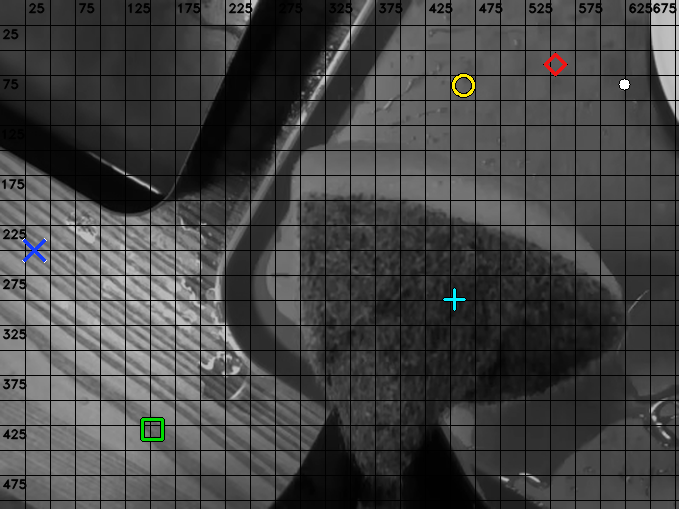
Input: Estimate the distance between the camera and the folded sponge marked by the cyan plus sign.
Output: 6.8 cm.
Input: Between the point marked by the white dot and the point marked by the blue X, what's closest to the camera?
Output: The point marked by the white dot.
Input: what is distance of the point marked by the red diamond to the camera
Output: 19.7 cm.
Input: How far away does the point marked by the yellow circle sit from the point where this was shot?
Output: 20.7 cm.
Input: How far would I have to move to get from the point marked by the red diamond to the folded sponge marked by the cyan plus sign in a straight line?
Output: 17.8 cm.
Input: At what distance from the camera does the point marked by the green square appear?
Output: 26.9 cm.
